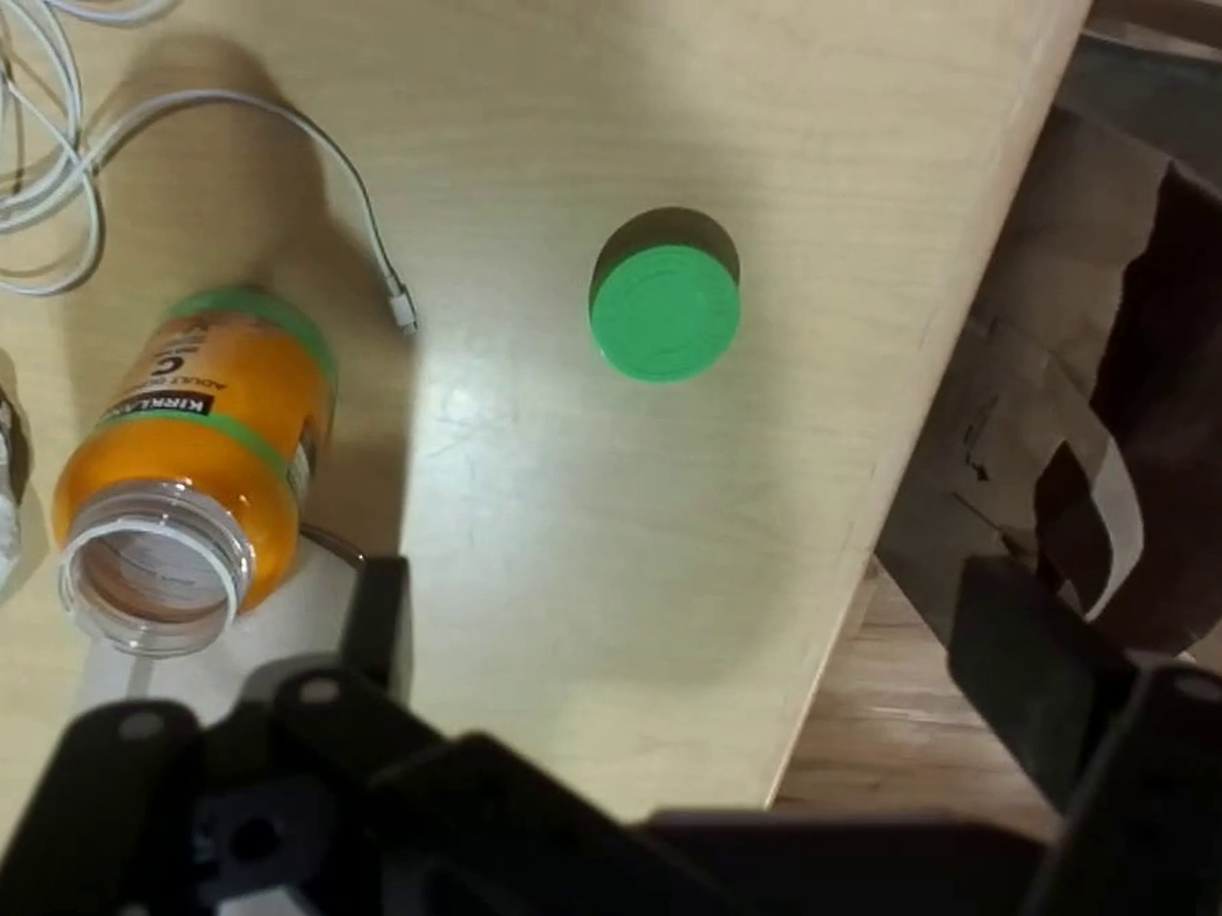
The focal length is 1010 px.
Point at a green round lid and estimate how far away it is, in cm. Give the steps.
Pixel: (667, 290)
Edges: (592, 320), (739, 306)
Apparent size = √((739 − 592)² + (320 − 306)²) = 148 px
Real size ≈ 6.9 cm
Distance = focal length × real size / apparent size = 1010 × 6.9 / 148 = 47.1 cm
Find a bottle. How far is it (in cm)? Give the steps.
Pixel: (185, 477)
Edges: (104, 412), (297, 541)
Apparent size = √((297 − 104)² + (541 − 412)²) = 232 px
Real size ≈ 8.6 cm
Distance = focal length × real size / apparent size = 1010 × 8.6 / 232 = 37.4 cm
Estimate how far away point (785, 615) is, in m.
0.599
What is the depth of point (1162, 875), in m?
0.081
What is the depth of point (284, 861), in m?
0.116
